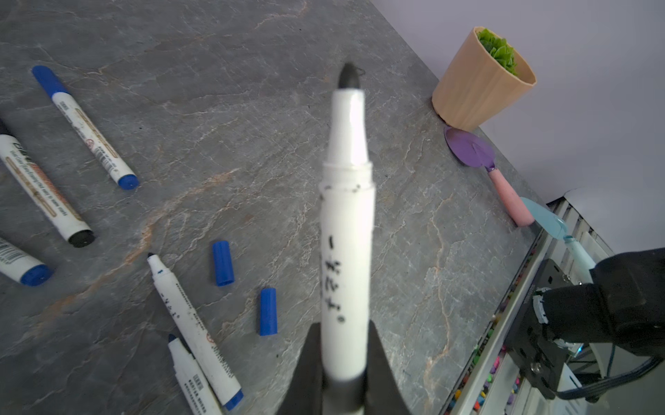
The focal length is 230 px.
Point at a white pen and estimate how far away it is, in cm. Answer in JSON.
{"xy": [347, 187], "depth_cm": 5.0}
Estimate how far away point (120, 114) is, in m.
0.230
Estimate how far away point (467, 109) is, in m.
0.416
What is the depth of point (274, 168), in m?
0.269
